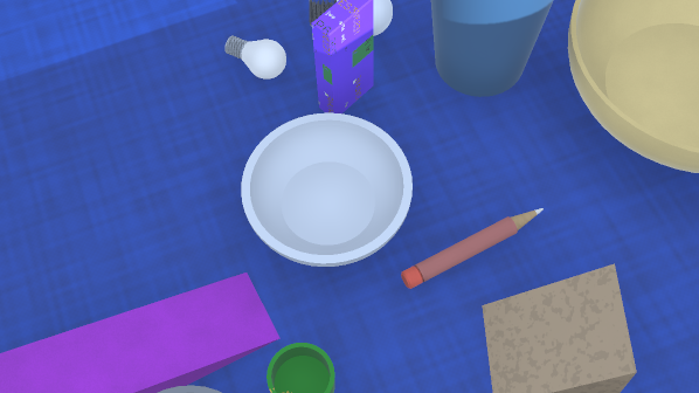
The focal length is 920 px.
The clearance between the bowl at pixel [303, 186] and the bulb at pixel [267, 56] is 43 millimetres.
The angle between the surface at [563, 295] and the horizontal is 39 degrees.
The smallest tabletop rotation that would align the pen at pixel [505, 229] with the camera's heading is 64 degrees.
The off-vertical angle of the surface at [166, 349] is 73 degrees.
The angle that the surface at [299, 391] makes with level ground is 0 degrees.
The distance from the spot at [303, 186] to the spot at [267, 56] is 83 millimetres.
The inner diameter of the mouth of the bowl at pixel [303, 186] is 84 millimetres.
